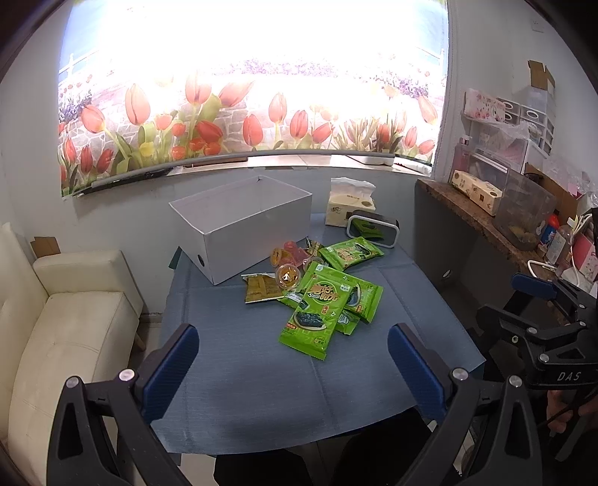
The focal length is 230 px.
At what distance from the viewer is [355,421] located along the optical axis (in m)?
0.246

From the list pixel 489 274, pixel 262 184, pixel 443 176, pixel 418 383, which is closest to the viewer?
pixel 418 383

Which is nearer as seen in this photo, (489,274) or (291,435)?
(291,435)

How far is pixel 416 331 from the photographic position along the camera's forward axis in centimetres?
36.5

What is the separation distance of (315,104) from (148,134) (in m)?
0.516

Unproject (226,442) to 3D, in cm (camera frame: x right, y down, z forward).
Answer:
(-8.8, 23.6, 21.5)

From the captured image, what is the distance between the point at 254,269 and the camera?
49.3cm

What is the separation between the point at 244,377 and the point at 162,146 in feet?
2.130

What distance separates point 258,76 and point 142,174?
0.459m

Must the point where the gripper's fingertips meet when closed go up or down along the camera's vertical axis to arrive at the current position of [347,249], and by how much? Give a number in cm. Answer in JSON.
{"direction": "up", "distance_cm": 5.4}

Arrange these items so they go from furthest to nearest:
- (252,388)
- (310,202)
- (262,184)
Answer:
(262,184)
(310,202)
(252,388)

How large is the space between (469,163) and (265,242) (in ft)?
3.132

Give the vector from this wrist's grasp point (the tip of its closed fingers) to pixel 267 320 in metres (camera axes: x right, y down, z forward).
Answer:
(-0.047, 0.074, 0.254)

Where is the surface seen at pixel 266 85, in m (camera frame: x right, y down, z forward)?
(-0.081, -0.496, 0.521)

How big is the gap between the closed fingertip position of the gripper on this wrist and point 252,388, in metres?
0.222

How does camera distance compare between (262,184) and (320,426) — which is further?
(262,184)

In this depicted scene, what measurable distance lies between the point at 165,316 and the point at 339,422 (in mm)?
344

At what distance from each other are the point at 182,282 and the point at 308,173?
529mm

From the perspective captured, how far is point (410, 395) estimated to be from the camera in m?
0.269

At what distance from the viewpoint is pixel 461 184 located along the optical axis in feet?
2.342

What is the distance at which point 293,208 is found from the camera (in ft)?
1.675

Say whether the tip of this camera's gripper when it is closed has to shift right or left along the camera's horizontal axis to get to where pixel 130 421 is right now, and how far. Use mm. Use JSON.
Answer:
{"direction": "left", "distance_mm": 48}

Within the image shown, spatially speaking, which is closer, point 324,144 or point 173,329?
point 173,329

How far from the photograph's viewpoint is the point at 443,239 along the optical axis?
1.050m

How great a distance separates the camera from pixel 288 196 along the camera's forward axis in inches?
23.50

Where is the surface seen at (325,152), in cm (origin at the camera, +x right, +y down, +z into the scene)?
(10.2, -35.2, 70.7)

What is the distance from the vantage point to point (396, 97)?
2.010 ft
